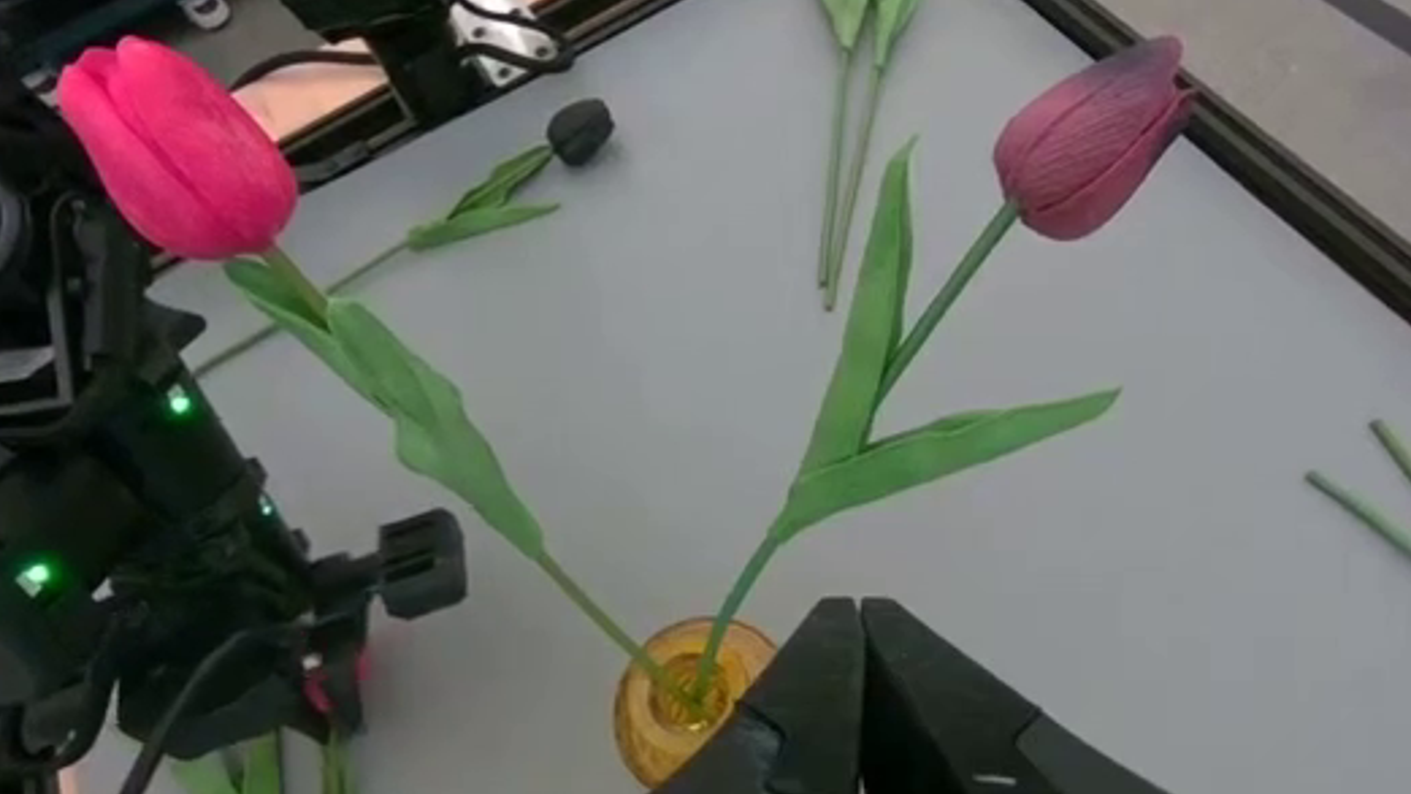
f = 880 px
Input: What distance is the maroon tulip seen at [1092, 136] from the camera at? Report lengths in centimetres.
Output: 19.0
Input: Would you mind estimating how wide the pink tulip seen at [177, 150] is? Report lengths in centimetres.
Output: 3.6
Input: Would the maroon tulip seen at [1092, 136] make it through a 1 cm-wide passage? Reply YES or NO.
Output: NO
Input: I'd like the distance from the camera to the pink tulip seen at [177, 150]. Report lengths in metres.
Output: 0.189
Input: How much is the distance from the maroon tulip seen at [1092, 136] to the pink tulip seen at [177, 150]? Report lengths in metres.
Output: 0.200
